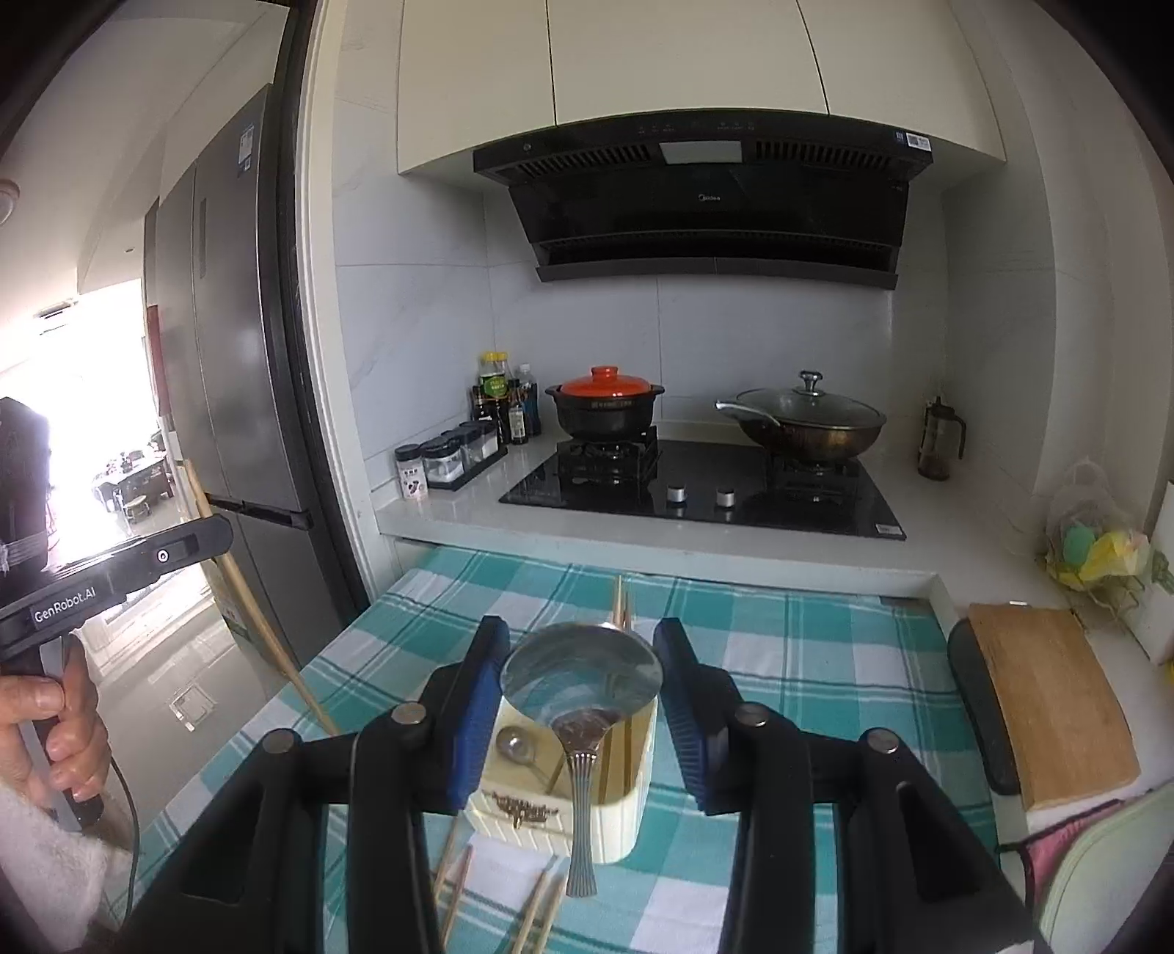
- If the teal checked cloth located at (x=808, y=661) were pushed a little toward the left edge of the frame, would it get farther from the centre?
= no
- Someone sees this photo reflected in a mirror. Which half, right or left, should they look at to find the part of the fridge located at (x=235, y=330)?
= right
